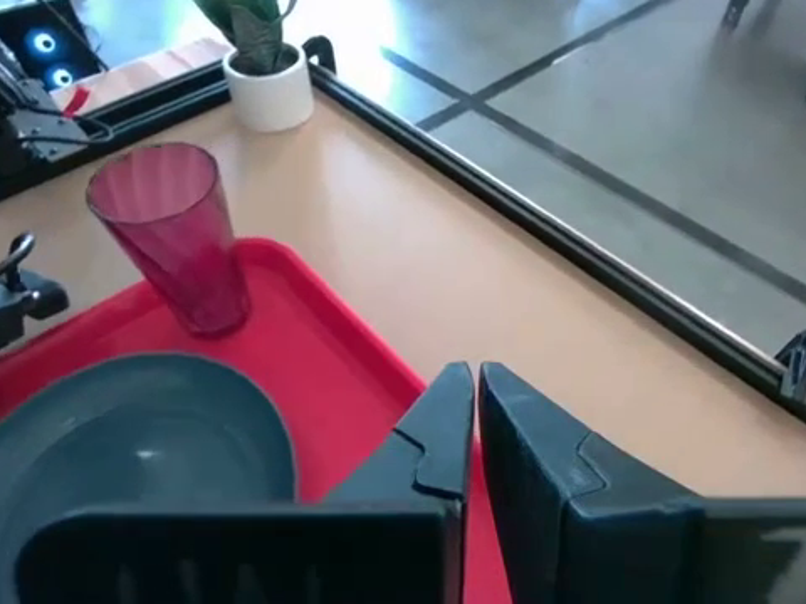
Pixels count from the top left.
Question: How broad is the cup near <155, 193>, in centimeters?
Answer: Approx. 8.0 cm

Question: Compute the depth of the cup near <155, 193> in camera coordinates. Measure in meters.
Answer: Approx. 0.413 m

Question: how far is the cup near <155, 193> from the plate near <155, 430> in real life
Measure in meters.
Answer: Approx. 0.178 m

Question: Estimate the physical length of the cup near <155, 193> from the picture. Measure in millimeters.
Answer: Approx. 152 mm

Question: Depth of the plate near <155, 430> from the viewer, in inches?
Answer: Approx. 16.1 in

